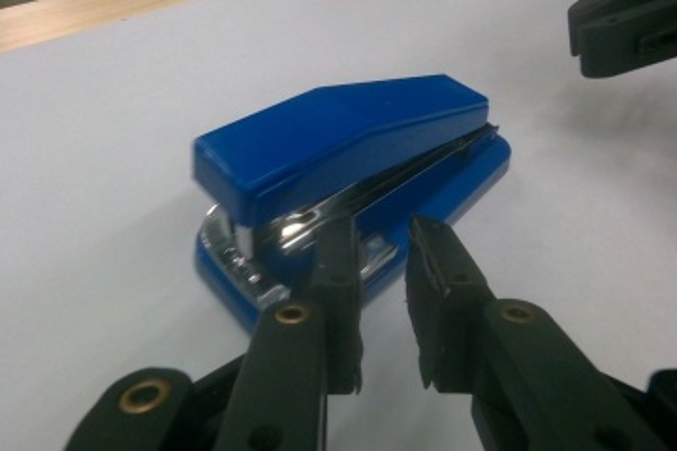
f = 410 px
From the image, the width of the blue top cover is estimated at 2.7 cm.
Checking the stapler at pixel (378, 153) against the blue top cover, the farther from the camera turns out to be the stapler.
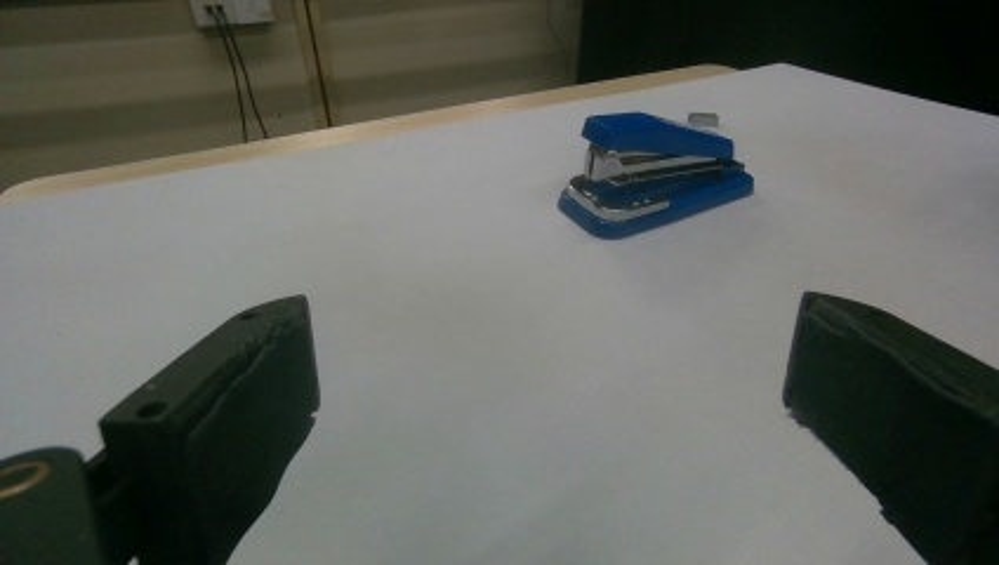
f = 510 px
From the image, the width of the stapler at pixel (663, 173) is estimated at 6.9 cm.
